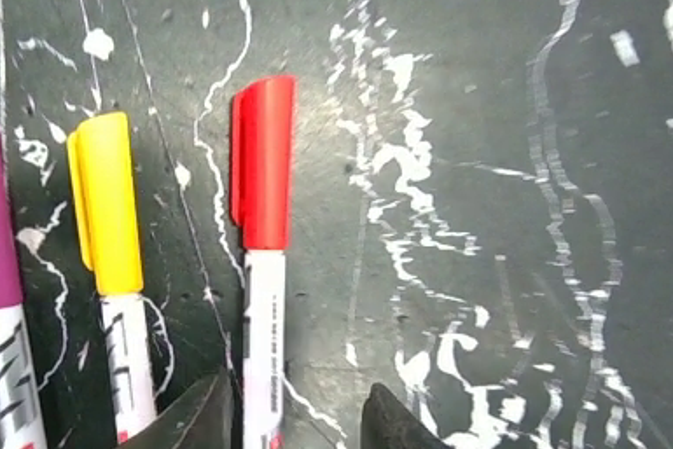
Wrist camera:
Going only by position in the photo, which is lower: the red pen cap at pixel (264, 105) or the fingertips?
The fingertips.
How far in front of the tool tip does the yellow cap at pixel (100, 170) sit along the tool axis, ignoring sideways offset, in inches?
About 1.7 inches.
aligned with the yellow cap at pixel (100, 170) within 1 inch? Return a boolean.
False
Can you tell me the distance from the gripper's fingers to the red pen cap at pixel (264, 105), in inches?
About 2.7 inches.
